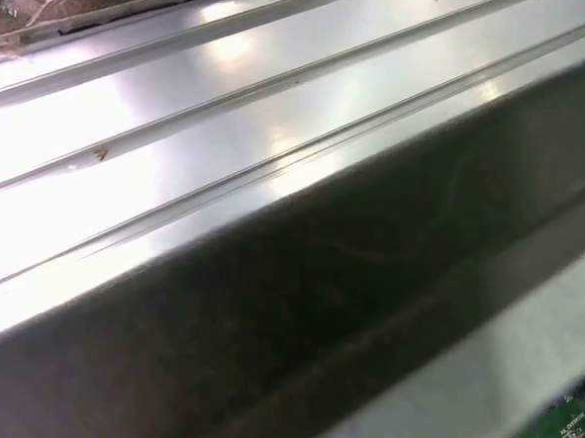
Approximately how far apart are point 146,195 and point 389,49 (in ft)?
0.544

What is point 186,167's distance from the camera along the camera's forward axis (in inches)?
7.91

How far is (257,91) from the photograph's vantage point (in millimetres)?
215

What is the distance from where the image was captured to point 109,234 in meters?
0.182

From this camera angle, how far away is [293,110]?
0.709 feet

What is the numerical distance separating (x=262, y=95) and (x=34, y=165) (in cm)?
11.8

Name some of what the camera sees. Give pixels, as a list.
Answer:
- case wall (319,315)

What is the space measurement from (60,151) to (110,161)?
0.072ft

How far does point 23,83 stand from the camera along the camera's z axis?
0.603ft

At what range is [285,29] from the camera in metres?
0.224

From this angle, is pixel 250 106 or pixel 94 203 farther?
pixel 250 106

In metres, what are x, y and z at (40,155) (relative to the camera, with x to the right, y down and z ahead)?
(-0.118, -0.030, 0.181)

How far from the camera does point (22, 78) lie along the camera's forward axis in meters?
0.184

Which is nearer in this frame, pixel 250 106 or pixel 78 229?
pixel 78 229

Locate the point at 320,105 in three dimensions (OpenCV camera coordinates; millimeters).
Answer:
(15, -63, 220)

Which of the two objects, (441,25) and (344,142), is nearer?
(344,142)

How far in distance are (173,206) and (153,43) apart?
87 mm

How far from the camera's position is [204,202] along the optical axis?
0.195 meters
